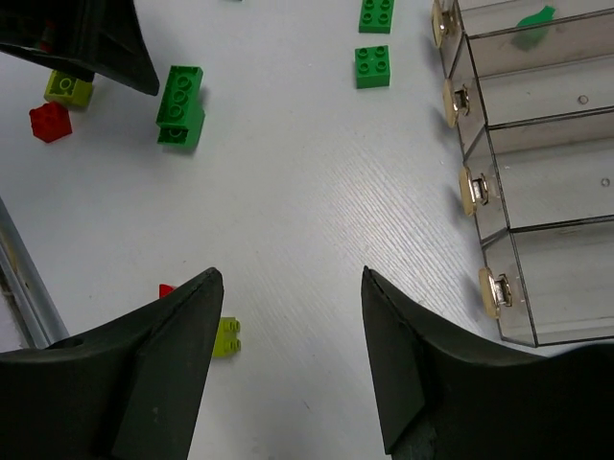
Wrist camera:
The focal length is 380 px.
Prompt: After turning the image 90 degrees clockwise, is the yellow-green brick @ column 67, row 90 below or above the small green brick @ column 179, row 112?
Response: above

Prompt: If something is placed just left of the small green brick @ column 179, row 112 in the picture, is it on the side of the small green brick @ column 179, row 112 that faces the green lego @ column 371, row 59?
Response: no

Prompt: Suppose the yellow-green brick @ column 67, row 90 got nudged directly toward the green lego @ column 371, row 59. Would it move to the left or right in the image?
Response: right

